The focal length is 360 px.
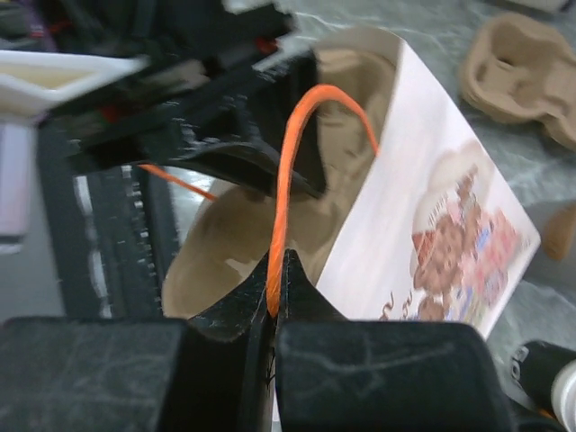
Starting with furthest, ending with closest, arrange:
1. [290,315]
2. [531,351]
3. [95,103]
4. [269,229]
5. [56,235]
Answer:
[56,235]
[531,351]
[269,229]
[95,103]
[290,315]

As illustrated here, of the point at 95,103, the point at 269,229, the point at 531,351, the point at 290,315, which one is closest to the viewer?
the point at 290,315

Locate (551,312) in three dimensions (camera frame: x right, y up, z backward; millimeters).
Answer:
(315, -121, -430)

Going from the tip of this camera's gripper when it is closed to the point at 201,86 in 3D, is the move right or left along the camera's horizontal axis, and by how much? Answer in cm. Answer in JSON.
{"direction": "left", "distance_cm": 2.5}

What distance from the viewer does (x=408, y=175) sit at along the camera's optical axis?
0.205m

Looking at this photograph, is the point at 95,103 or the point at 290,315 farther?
the point at 95,103

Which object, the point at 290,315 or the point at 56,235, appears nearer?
the point at 290,315

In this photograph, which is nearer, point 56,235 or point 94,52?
point 94,52

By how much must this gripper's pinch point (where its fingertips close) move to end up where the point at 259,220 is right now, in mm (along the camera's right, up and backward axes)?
(-18, 14, -84)

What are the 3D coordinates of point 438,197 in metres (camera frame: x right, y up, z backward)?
(0.092, 0.011, -0.226)

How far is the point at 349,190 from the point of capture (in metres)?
0.205

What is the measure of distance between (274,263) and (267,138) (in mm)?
63

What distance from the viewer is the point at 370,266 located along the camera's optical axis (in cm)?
18.5

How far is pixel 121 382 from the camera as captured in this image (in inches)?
1.20

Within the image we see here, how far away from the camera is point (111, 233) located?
1.409 ft

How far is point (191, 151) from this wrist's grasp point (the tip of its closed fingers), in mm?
60

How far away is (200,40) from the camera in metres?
0.111

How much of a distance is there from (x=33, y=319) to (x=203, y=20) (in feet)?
0.405

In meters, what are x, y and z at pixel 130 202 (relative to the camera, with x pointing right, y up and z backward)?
(-0.201, 0.014, -0.432)

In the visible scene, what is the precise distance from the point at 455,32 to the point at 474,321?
14.37 inches

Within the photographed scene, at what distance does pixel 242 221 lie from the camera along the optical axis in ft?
0.758

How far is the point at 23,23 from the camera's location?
1.439 ft

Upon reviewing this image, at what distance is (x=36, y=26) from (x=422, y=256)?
1.721ft

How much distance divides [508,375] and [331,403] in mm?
501

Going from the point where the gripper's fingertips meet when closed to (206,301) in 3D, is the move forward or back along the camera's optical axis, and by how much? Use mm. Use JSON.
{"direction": "forward", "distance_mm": 60}

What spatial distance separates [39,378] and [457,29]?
20.97 inches

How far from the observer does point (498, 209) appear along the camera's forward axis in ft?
0.891
